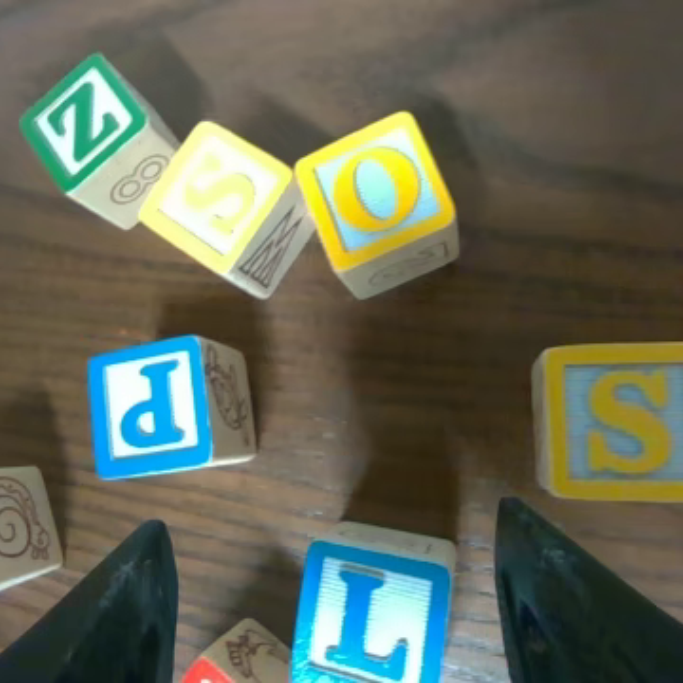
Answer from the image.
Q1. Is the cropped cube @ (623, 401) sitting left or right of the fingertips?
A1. right

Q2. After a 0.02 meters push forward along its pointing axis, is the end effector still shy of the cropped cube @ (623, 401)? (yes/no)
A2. yes

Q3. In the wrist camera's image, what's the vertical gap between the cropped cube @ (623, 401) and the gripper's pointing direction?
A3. up 0.011 meters

